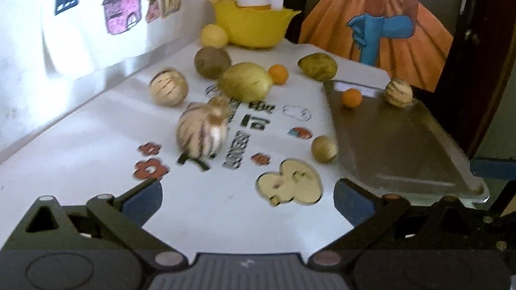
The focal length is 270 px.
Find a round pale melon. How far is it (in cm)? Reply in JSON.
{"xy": [168, 91], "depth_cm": 30.4}
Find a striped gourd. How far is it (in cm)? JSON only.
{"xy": [202, 134], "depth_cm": 23.0}
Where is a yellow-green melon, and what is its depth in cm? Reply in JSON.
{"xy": [246, 82], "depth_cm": 34.0}
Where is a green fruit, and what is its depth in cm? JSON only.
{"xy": [318, 67], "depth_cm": 47.7}
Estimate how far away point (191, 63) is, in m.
0.469
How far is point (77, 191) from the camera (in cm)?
17.9
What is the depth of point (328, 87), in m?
0.449
